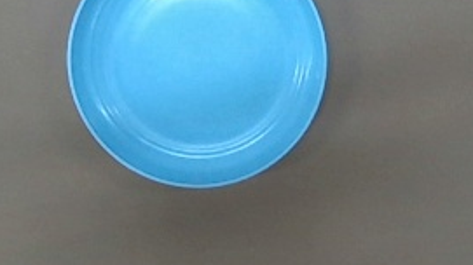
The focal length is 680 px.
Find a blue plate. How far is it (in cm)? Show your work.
Position in the image: (196, 63)
Endpoints: (68, 60), (325, 60)
Size in the image = 325 - 68 = 257 px
Physical size ≈ 19.5 cm
Depth = focal length · physical size / size in the image = 680 · 19.5 / 257 = 51.6 cm
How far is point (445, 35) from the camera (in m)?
0.53
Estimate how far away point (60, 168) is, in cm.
54.9
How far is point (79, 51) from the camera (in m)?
0.52
